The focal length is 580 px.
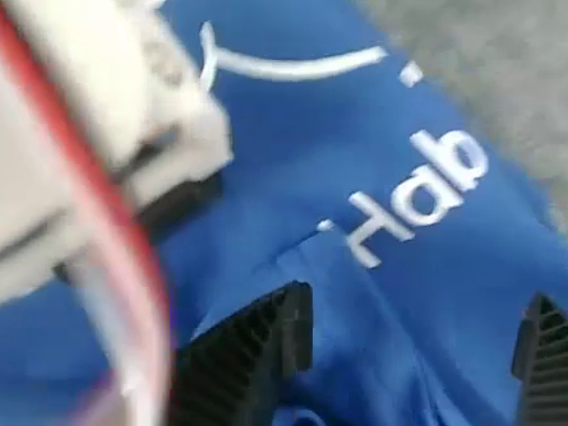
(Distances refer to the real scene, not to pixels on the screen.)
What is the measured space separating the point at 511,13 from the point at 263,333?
0.117 m

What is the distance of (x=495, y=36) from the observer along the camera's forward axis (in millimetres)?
164

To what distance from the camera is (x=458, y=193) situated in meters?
0.165

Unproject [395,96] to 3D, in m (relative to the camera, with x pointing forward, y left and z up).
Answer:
(0.167, -0.032, 0.034)

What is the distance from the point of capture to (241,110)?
6.71 inches

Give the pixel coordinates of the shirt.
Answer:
[435, 283]

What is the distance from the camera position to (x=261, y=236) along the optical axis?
172 mm

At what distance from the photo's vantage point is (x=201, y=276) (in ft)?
0.574

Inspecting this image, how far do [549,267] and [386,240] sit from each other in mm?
45

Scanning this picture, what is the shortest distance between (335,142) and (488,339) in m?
0.071

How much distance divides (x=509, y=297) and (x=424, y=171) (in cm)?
4.3

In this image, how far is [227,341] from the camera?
0.111 metres

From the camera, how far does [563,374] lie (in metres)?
0.097

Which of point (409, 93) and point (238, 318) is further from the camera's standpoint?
point (409, 93)

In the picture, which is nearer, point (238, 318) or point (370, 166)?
point (238, 318)

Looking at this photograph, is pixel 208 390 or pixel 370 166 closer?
pixel 208 390

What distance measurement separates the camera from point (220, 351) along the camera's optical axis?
10.8 cm

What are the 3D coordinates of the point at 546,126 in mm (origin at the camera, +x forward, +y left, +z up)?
(171, -80, 26)
